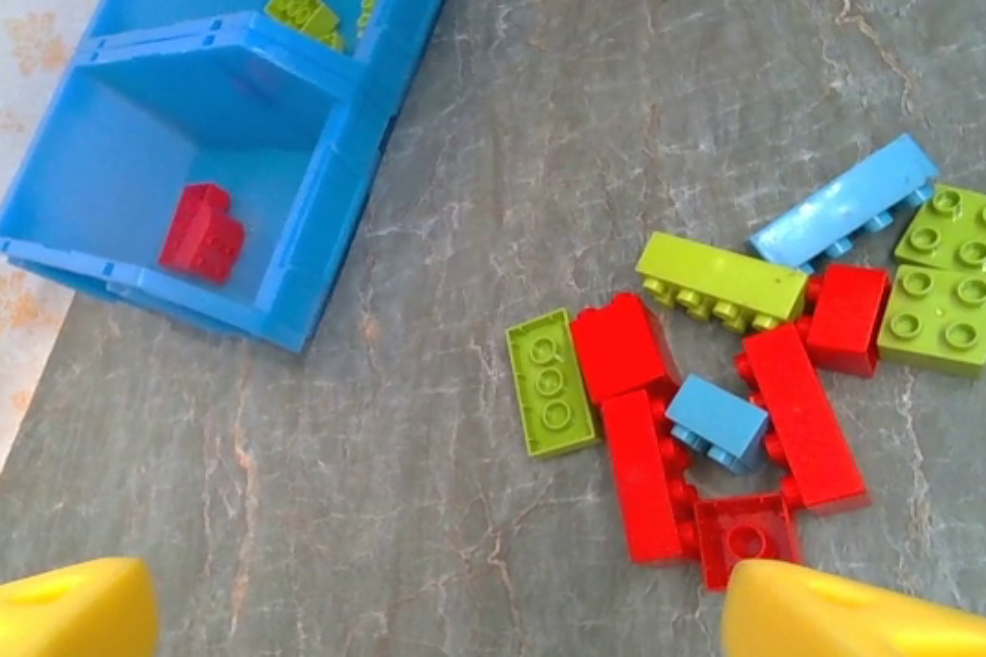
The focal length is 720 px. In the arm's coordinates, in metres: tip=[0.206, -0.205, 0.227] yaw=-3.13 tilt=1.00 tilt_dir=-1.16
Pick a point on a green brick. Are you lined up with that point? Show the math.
Green brick: at (549, 386)
Where the gripper would land if it went straight down: (756, 632)
Gap right in the image ≈ -0.069 m
Gap up in the image ≈ 0.107 m
Image right, in the arm's axes = (cos(yaw), sin(yaw)) = (cos(-3.13), sin(-3.13)) = (-1.000, -0.012)
Image up, in the arm's axes = (-sin(yaw), cos(yaw)) = (0.012, -1.000)
Move = gap right · image right + gap up · image up = -0.069 · (-1.000, -0.012) + 0.107 · (0.012, -1.000) = (0.070, -0.106) m
New position = tip + move = (0.206, -0.205) + (0.070, -0.106) = (0.276, -0.311) m
Distance to move = √(0.070² + (-0.106)²) = 0.127 m
Lined up (within 0.02 m)? 0.127 ≥ 0.02, so no
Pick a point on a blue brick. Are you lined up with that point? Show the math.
Blue brick: at (860, 202)
Where the gripper would land if it went straight down: (756, 632)
Gap right in the image ≈ 0.069 m
Gap up in the image ≈ 0.142 m
Image right, in the arm's axes = (cos(yaw), sin(yaw)) = (cos(-3.13), sin(-3.13)) = (-1.000, -0.012)
Image up, in the arm's axes = (-sin(yaw), cos(yaw)) = (0.012, -1.000)
Move = gap right · image right + gap up · image up = 0.069 · (-1.000, -0.012) + 0.142 · (0.012, -1.000) = (-0.067, -0.143) m
New position = tip + move = (0.206, -0.205) + (-0.067, -0.143) = (0.139, -0.348) m
Distance to move = √((-0.067)² + (-0.143)²) = 0.158 m
Lined up (within 0.02 m)? 0.158 ≥ 0.02, so no
